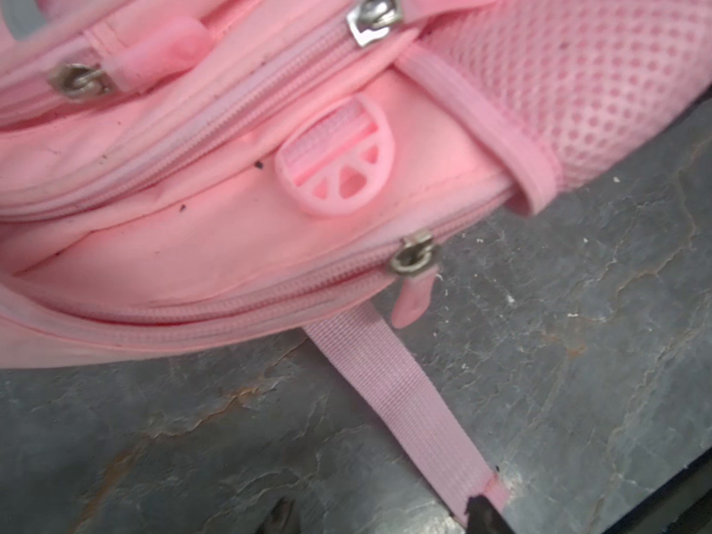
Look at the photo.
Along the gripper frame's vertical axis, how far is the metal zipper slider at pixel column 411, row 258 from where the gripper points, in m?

0.061 metres up

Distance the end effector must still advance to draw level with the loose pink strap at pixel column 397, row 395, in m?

0.063 metres

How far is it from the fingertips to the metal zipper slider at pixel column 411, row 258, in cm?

6.4 centimetres

